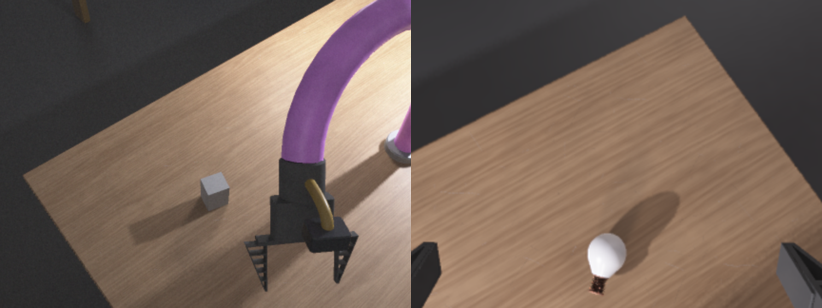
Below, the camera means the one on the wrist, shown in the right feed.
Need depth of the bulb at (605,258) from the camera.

34.4cm

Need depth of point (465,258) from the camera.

36.8cm

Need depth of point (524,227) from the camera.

37.7cm

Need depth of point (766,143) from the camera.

41.0cm

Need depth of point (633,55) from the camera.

42.6cm

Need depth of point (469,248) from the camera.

37.0cm

